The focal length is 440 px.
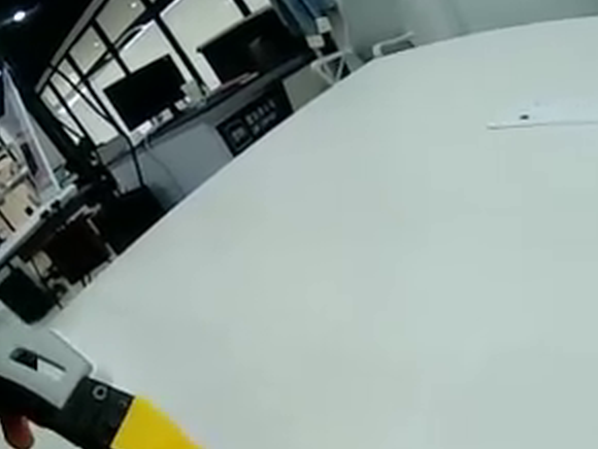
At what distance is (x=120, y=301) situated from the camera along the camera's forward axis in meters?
0.43

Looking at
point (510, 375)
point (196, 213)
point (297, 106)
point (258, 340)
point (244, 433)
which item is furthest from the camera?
point (297, 106)

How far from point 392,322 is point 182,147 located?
82.01 inches

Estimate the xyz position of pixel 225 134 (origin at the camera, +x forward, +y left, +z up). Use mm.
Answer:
(2057, 334, 437)

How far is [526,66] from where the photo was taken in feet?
1.67

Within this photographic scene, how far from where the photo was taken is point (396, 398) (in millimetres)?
178

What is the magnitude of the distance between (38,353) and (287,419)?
4.69 inches

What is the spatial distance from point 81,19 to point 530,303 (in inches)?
193.55

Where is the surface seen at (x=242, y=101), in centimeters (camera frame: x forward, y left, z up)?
(208.6, 25.5, 60.9)

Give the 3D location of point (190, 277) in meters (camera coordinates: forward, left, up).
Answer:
(0.397, 0.100, -0.048)

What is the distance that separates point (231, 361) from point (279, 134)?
1.759ft

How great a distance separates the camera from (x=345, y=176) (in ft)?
1.42

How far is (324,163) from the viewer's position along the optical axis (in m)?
0.50

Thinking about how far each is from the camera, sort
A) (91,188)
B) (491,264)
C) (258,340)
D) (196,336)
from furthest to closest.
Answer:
(91,188) > (196,336) > (258,340) > (491,264)

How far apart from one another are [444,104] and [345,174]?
17.8 cm

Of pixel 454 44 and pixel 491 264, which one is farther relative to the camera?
pixel 454 44

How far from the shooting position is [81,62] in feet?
14.59

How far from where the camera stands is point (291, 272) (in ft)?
1.04

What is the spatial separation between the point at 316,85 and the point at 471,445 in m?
2.36

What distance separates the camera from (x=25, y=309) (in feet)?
9.84

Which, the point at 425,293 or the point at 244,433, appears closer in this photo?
the point at 244,433

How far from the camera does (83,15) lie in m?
3.84

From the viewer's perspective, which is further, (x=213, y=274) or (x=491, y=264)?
(x=213, y=274)
